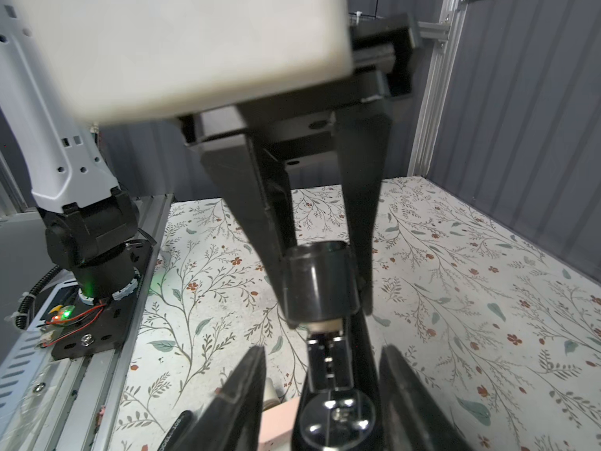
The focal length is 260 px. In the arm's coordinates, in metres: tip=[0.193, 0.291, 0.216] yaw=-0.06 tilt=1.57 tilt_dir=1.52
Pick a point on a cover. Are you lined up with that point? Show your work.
Cover: at (318, 281)
Where the gripper would land if it went straight down: (320, 360)
Offset right in the picture ≈ -0.003 m
Offset up in the picture ≈ 0.009 m
Picture right, in the arm's axes = (cos(yaw), sin(yaw)) = (cos(-0.06), sin(-0.06)) = (0.998, -0.060)
Picture up, in the arm's axes = (-sin(yaw), cos(yaw)) = (0.060, 0.998)
Move = offset right × picture right + offset up × picture up = -0.003 × (0.998, -0.060) + 0.009 × (0.060, 0.998) = (-0.002, 0.009) m
Target = tip + move = (0.193, 0.291) + (-0.002, 0.009) = (0.191, 0.300) m
Distance to move = √((-0.002)² + 0.009²) = 0.009 m
Lined up (within 0.02 m)? 0.009 < 0.02, so yes
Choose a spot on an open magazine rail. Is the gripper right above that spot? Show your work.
Open magazine rail: at (328, 363)
Where the gripper would land if it went straight down: (320, 360)
Offset right in the picture ≈ 0.002 m
Offset up in the picture ≈ -0.009 m
Picture right, in the arm's axes = (cos(yaw), sin(yaw)) = (cos(-0.06), sin(-0.06)) = (0.998, -0.060)
Picture up, in the arm's axes = (-sin(yaw), cos(yaw)) = (0.060, 0.998)
Move = offset right × picture right + offset up × picture up = 0.002 × (0.998, -0.060) + (-0.009) × (0.060, 0.998) = (0.001, -0.009) m
Target = tip + move = (0.193, 0.291) + (0.001, -0.009) = (0.194, 0.282) m
Distance to move = √(0.001² + (-0.009)²) = 0.009 m
Lined up (within 0.02 m)? 0.009 < 0.02, so yes
